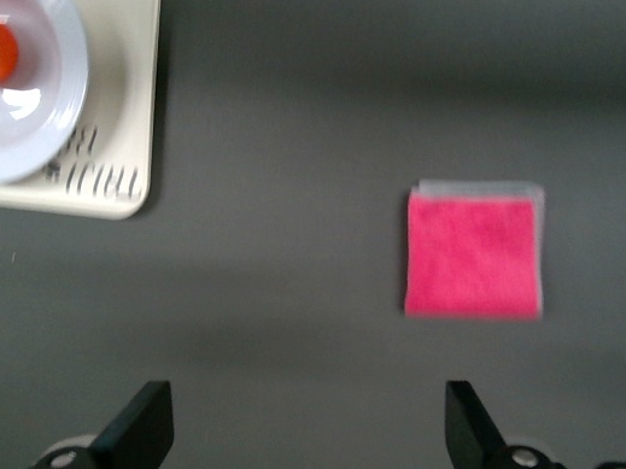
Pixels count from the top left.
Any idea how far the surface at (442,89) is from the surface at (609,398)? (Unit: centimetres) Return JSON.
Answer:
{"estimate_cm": 33.0}
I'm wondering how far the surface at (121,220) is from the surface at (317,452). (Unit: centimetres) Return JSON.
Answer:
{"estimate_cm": 30.8}
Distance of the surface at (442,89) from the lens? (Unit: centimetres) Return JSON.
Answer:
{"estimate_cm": 41.9}
